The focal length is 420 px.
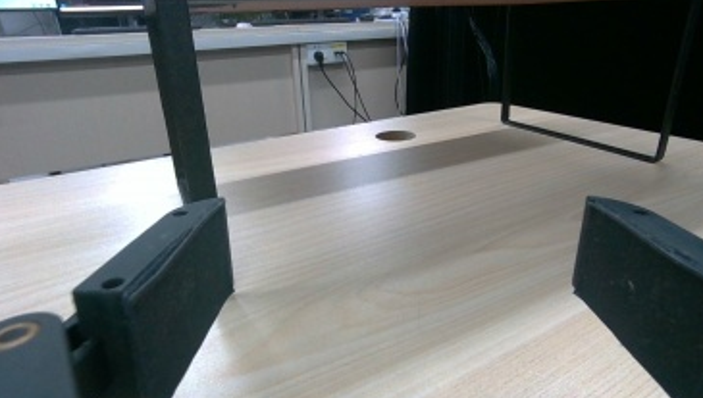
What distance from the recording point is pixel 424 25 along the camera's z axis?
1503 millimetres

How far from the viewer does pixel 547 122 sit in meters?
0.417

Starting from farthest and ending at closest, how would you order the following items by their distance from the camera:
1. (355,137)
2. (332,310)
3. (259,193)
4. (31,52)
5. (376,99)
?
(376,99) → (31,52) → (355,137) → (259,193) → (332,310)

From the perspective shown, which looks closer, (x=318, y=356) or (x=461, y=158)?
(x=318, y=356)

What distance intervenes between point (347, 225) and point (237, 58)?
1.272m

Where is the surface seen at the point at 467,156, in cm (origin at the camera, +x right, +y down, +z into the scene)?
(9.1, -3.3, 32.5)

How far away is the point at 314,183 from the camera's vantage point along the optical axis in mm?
282

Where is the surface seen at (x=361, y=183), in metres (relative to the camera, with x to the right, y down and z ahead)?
(0.007, -0.010, 0.278)

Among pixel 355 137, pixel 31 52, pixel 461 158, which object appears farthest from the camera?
pixel 31 52

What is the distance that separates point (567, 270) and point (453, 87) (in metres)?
1.250

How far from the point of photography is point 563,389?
0.120 metres

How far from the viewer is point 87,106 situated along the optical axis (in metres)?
1.226

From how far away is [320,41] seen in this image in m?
1.422

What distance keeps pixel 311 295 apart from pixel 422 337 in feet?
0.159

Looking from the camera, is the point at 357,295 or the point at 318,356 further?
the point at 357,295

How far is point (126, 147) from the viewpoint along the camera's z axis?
1302mm

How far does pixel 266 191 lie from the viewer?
0.272m

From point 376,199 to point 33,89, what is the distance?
1.300 meters

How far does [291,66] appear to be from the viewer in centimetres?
143.2

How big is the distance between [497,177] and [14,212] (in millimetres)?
300

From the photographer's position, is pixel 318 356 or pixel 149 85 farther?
pixel 149 85

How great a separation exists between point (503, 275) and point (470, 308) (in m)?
0.028

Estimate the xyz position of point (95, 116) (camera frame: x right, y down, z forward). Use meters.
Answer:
(-0.745, -0.242, 1.241)
